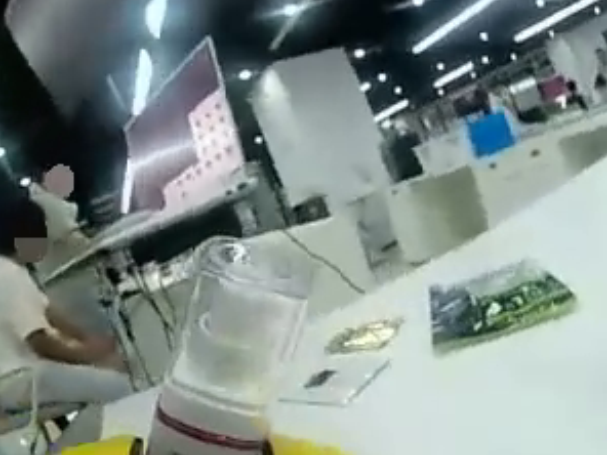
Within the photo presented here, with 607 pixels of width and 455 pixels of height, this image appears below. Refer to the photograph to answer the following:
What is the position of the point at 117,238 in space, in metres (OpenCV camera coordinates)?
(-0.212, 0.012, 0.467)

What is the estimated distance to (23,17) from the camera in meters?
0.776

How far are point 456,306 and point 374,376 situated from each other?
0.112 metres

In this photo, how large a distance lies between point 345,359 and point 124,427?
0.661 feet

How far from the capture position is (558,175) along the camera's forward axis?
2331mm

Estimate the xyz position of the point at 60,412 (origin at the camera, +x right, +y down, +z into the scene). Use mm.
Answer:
(-850, 679, 1281)

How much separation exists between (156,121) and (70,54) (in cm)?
25.8

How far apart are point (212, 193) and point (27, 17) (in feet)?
2.260

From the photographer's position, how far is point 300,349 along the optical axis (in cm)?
41.6

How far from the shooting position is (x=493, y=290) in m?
0.371

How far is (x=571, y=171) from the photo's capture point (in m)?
2.278

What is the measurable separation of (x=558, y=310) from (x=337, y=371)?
0.593ft

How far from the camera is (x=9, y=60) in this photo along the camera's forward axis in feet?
8.080

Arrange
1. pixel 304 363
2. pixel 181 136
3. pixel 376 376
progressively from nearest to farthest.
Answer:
pixel 376 376
pixel 304 363
pixel 181 136

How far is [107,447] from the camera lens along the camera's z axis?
0.307ft

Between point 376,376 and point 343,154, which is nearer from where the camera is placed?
point 376,376

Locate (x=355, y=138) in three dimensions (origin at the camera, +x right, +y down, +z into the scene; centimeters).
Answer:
(62.1, -101.2, 489.2)

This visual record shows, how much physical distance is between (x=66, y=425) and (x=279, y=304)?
1.676 m

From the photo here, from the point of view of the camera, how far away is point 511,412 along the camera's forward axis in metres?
0.198

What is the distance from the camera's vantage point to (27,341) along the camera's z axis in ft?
4.412

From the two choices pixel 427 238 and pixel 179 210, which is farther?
pixel 427 238

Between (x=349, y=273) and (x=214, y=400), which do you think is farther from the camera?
(x=349, y=273)

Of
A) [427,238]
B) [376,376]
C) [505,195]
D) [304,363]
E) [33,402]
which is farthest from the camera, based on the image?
[427,238]
